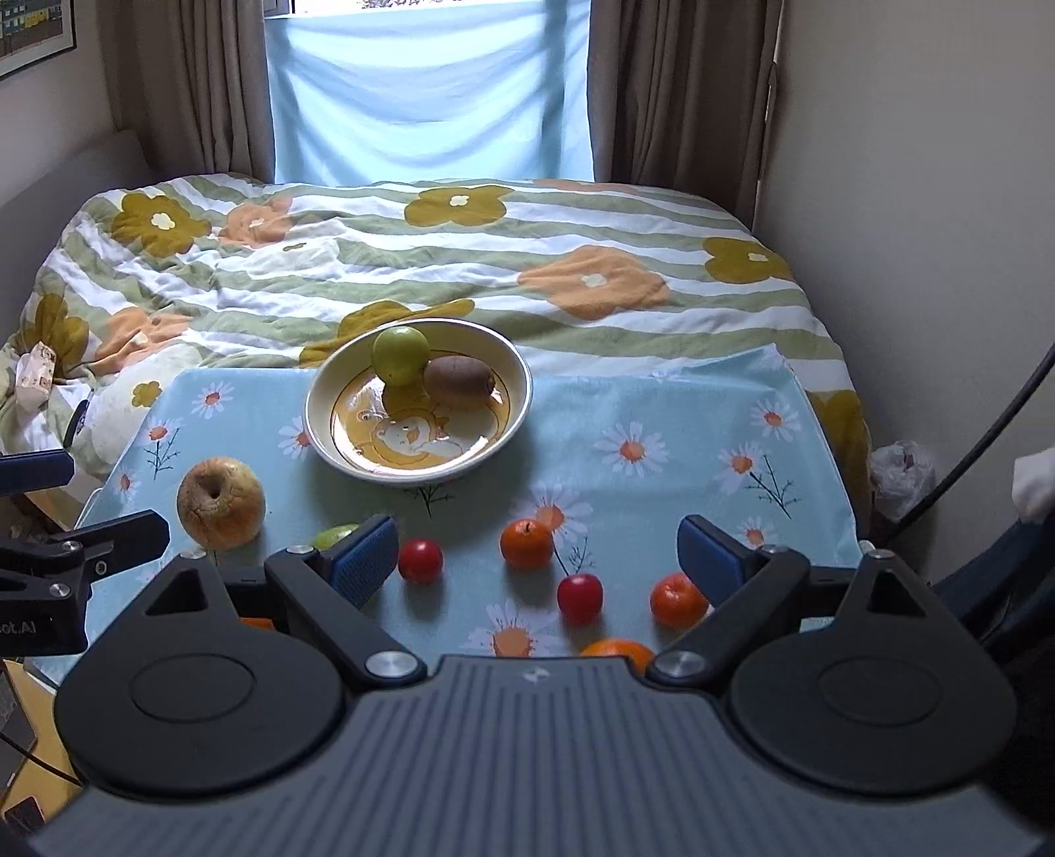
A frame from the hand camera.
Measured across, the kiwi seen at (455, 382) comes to 6cm.
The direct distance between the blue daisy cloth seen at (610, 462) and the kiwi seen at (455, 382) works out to 15cm.
